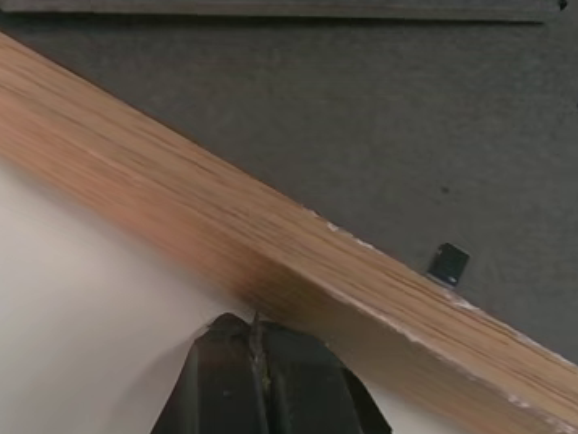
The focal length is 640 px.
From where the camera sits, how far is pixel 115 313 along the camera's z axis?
9.8cm

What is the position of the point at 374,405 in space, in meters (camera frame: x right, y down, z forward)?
(0.009, 0.021, 0.071)

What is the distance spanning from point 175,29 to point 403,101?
0.036m

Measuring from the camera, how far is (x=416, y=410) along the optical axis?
9.6 centimetres

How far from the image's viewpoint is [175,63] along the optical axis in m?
0.091

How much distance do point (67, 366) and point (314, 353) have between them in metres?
0.041

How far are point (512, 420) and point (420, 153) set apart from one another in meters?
0.040

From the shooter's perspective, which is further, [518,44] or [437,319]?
[518,44]

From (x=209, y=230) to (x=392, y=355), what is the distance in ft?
0.097

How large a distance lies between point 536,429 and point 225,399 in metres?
0.044

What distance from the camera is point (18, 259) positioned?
0.319 ft

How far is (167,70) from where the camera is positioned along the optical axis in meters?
0.090

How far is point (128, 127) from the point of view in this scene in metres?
0.081

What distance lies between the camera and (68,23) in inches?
3.47

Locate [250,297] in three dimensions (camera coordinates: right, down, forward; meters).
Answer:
(-0.006, 0.011, 0.090)

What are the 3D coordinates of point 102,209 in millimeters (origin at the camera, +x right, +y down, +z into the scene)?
(-27, -1, 90)

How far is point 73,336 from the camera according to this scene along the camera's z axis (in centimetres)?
9.5

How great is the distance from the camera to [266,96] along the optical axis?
9.4cm

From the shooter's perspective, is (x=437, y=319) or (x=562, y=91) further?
(x=562, y=91)

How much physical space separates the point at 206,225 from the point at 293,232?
0.011 m
